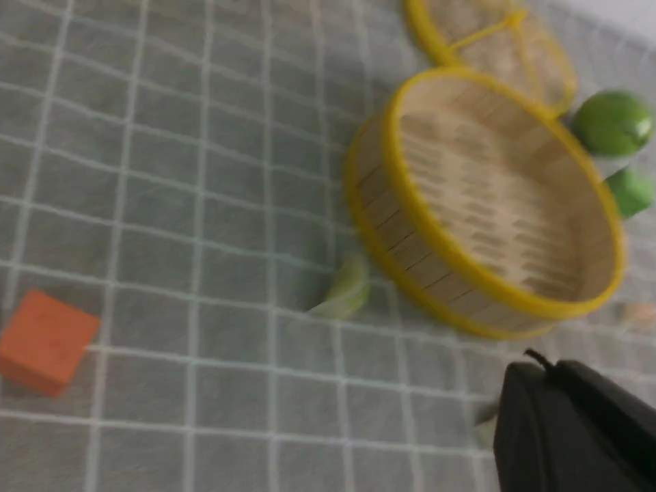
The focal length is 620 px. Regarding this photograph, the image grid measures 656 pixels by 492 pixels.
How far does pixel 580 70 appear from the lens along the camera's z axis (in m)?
0.645

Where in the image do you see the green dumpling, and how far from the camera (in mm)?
(346, 291), 395 mm

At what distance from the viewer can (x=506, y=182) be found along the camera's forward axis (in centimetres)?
47.0

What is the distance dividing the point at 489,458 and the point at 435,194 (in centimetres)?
17.6

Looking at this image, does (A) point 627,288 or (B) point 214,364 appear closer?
(B) point 214,364

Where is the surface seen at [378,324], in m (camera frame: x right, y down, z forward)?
(0.032, 0.050, 0.396)

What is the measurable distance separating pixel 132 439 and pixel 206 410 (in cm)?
4.0

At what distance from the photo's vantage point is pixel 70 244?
32.6 centimetres

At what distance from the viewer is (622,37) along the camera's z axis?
2.367 feet

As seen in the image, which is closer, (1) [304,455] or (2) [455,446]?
(1) [304,455]

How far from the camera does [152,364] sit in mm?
321

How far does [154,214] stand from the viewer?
35.6 cm

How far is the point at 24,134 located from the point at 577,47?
0.555 m

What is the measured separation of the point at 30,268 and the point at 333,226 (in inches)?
7.33

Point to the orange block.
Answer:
(44, 341)

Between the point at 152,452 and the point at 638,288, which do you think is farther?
the point at 638,288

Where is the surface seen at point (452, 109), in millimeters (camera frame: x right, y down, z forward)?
(93, -103, 472)

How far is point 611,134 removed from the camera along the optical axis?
20.99 inches

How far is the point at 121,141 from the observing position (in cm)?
36.5
